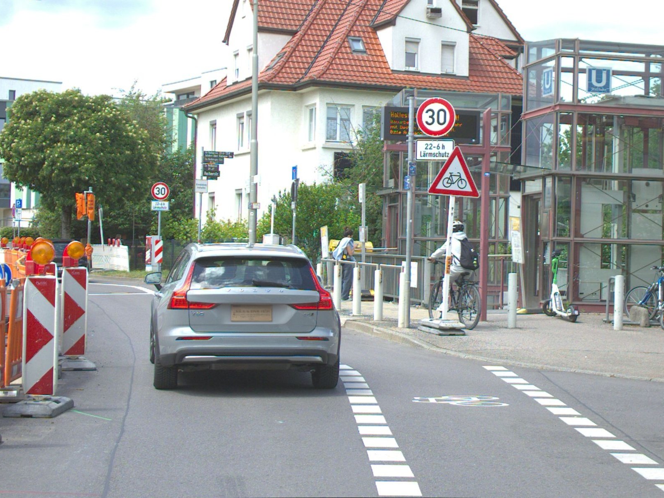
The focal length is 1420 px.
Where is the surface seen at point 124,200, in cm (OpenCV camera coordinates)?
(-848, -196, 5822)

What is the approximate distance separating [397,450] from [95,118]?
156 ft

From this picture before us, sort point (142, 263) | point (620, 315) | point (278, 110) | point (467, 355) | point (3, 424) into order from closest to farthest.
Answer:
point (3, 424), point (467, 355), point (620, 315), point (142, 263), point (278, 110)

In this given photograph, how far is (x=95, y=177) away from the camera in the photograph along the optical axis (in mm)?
55137

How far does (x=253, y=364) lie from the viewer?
43.0ft

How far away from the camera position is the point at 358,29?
56.7m

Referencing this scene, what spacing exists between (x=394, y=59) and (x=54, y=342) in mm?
44901

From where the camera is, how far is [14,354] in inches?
512

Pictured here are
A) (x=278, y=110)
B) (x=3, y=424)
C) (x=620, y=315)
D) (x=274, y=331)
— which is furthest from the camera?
(x=278, y=110)

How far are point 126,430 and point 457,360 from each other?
7.62 metres

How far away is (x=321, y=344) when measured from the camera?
13.3m

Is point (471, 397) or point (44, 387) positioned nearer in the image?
point (44, 387)

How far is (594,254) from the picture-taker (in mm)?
25650

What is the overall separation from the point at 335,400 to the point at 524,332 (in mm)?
8508

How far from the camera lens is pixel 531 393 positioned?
1474cm

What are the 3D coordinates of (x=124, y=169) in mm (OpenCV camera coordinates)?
(-8191, -3128, 56251)

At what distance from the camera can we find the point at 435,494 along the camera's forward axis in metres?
8.65

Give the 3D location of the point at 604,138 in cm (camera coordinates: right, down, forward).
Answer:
(528, -213, 2745)

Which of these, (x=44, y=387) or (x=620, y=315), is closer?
(x=44, y=387)

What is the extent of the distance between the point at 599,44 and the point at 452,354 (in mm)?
8974

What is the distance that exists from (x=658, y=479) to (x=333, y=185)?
35547 mm

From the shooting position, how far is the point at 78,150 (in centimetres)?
5495

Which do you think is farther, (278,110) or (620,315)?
(278,110)
